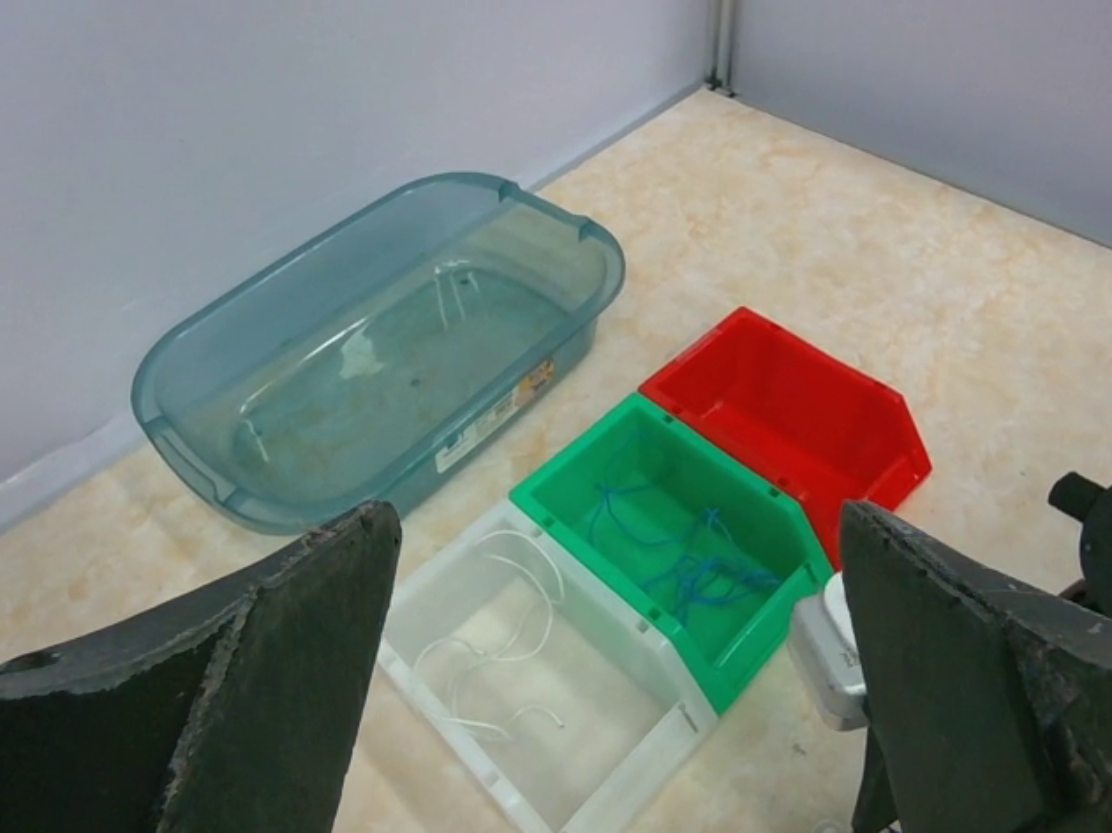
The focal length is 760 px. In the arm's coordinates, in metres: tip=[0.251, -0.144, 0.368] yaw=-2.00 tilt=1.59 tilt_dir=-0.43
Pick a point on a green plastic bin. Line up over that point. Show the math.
Green plastic bin: at (621, 497)
Spot straight below the gripper: below the picture
Offset right in the picture ≈ -0.027 m
Offset up in the picture ≈ 0.248 m
Picture right, in the arm's axes = (cos(yaw), sin(yaw)) = (cos(-2.00), sin(-2.00)) = (-0.416, -0.909)
Picture up, in the arm's axes = (-sin(yaw), cos(yaw)) = (0.909, -0.416)
Move = offset right * picture right + offset up * picture up = -0.027 * (-0.416, -0.909) + 0.248 * (0.909, -0.416) = (0.237, -0.079) m
Goal = tip + move = (0.251, -0.144) + (0.237, -0.079) = (0.488, -0.223) m
Distance to move = sqrt(0.237^2 + (-0.079)^2) = 0.250 m
Lined up already (within 0.02 m)? 0.250 >= 0.02, so no
